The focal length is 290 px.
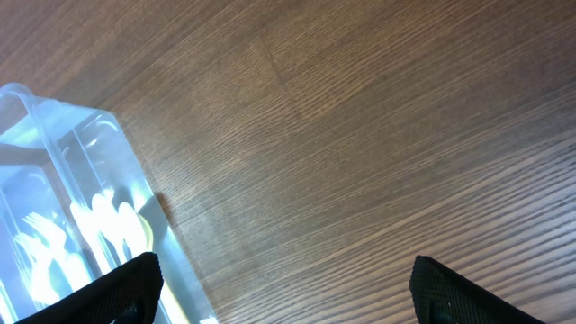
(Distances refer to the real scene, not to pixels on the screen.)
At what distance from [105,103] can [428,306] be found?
1.236 feet

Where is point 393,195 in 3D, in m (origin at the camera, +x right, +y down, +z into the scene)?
(0.098, 0.031, 0.263)

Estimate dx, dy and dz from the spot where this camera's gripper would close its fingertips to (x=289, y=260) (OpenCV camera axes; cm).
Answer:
(0.4, 6.4, 19.6)

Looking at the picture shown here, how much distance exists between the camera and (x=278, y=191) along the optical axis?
0.291 metres

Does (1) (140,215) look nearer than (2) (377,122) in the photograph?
No

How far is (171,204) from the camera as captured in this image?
324 millimetres

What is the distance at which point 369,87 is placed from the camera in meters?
0.264

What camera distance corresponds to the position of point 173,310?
0.328 meters

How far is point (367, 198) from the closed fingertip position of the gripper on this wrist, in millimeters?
190

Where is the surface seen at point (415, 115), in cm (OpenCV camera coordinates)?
(11.4, -4.0, 25.5)

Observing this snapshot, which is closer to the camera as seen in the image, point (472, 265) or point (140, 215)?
point (472, 265)

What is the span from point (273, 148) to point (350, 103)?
0.280 feet

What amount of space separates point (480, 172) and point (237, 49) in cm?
25.1

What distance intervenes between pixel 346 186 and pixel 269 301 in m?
0.144

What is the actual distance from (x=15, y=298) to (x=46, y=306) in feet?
0.167

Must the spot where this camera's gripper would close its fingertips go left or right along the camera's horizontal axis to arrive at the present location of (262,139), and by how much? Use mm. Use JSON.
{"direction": "left", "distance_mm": 23}

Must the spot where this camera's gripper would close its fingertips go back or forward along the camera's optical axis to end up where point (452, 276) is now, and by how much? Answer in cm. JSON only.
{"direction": "back", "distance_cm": 1.9}

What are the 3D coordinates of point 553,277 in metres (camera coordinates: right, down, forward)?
(0.216, 0.094, 0.234)

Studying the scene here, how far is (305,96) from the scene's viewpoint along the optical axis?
27.9cm

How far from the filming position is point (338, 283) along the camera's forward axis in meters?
0.279

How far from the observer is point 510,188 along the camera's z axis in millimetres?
239

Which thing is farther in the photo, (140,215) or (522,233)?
(140,215)

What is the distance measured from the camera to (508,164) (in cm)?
23.8

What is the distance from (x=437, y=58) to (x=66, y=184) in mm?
333

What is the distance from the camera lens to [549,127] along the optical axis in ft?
0.754
